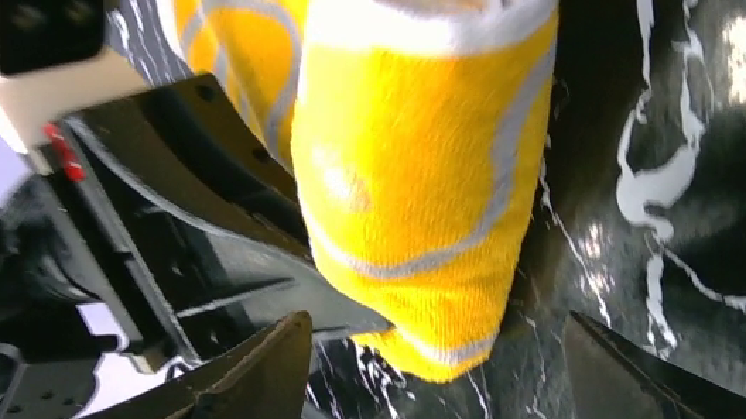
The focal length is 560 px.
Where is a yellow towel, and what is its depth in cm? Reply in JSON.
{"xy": [425, 78], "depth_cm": 11.3}
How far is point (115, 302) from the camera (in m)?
0.199
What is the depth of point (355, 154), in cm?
12.7
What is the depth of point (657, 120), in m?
0.128
